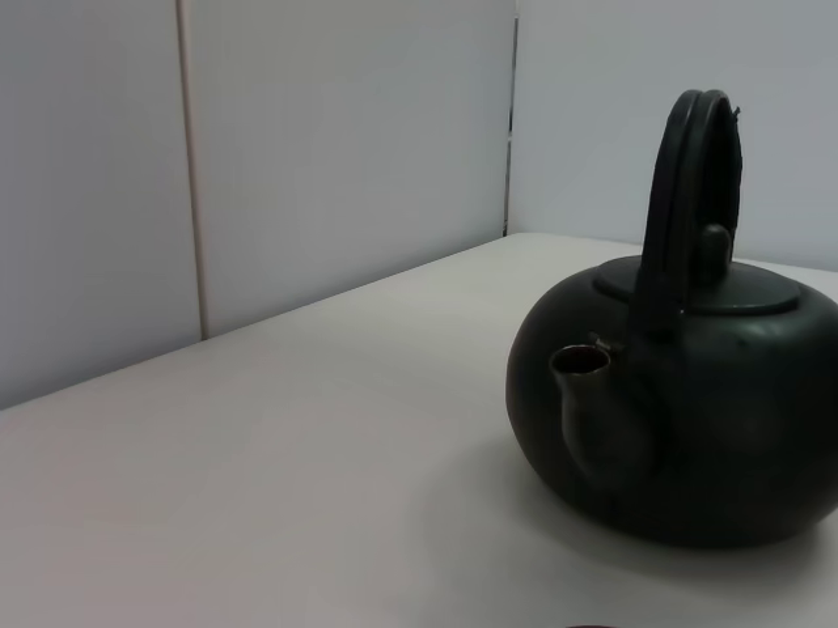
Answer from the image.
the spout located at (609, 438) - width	2.2 centimeters.
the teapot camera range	25.1 centimeters.
